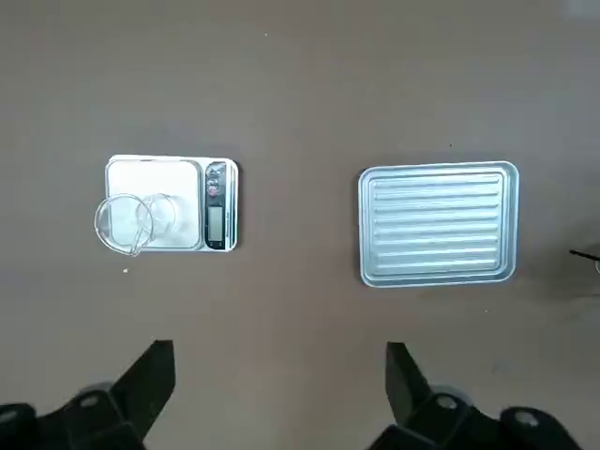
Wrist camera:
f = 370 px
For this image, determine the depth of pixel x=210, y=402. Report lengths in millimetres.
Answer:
Around 639 millimetres.
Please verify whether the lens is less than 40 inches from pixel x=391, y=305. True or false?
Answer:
True.
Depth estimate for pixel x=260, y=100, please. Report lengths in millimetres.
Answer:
Around 568 millimetres.
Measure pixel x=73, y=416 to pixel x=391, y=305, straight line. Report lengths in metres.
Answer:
Around 0.572 metres.
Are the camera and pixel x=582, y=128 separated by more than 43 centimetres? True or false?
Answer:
True.
